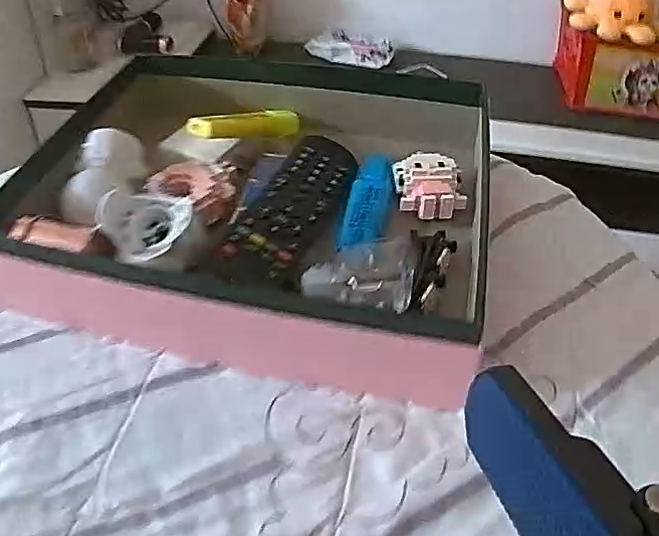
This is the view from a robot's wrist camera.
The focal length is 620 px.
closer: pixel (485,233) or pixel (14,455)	Pixel (14,455).
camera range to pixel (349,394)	30.0 cm.
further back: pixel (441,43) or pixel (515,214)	Pixel (441,43).
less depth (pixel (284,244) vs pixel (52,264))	Pixel (52,264).
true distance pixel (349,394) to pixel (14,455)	16.4 cm.
